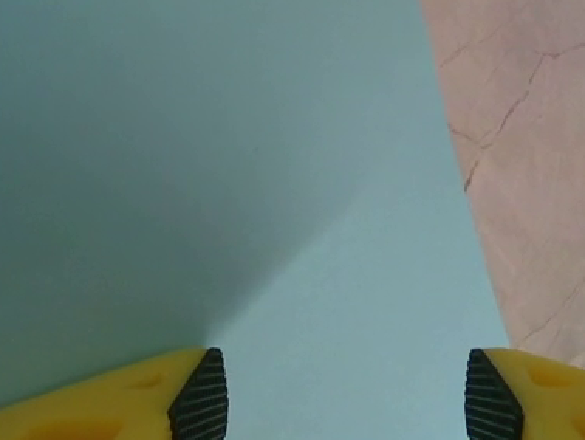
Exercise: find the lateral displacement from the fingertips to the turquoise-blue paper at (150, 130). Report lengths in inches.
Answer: Left by 1.1 in.
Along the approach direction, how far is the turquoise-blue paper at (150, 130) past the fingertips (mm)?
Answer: Approximately 8 mm.
